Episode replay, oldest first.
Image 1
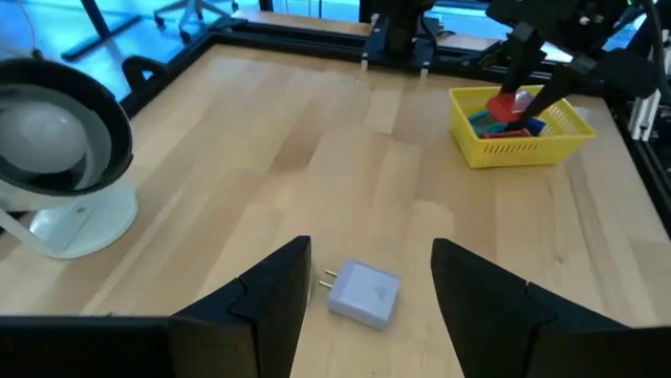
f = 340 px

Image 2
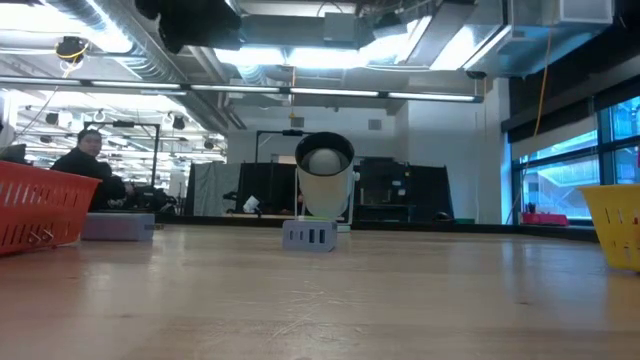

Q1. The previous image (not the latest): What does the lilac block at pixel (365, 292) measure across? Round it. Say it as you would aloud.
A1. six centimetres

